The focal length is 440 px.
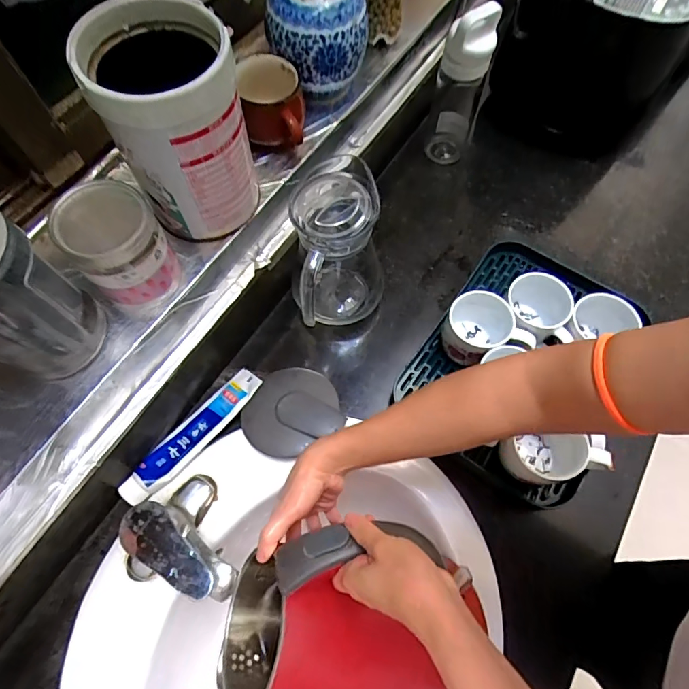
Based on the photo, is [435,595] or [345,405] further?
[345,405]

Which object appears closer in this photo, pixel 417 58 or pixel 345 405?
pixel 345 405

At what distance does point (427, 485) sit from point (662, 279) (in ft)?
1.604

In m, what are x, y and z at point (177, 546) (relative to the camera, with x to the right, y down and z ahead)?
(-0.162, 0.195, 0.424)

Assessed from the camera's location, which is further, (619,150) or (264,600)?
(619,150)

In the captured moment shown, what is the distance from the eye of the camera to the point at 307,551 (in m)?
0.362

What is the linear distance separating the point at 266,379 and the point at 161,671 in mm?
360

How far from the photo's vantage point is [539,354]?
346 millimetres

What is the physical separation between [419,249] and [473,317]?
0.167 m

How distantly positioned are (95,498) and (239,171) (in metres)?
0.397

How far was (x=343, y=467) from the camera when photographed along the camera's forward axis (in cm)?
43.4

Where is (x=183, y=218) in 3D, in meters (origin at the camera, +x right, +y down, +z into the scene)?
(-0.173, -0.135, 0.467)

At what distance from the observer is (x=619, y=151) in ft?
2.640

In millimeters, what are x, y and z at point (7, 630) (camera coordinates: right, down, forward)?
(-365, 309, 476)

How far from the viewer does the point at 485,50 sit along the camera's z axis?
59.4 cm

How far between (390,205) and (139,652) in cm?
70.6

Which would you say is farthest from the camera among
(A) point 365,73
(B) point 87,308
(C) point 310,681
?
(A) point 365,73

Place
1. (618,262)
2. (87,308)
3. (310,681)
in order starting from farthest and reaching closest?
(618,262)
(87,308)
(310,681)

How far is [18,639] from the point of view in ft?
1.635

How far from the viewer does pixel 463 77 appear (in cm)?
63.4

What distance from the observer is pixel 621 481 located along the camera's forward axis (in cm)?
54.1

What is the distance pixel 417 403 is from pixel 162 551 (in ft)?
0.932

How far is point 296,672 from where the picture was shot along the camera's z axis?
13.89 inches
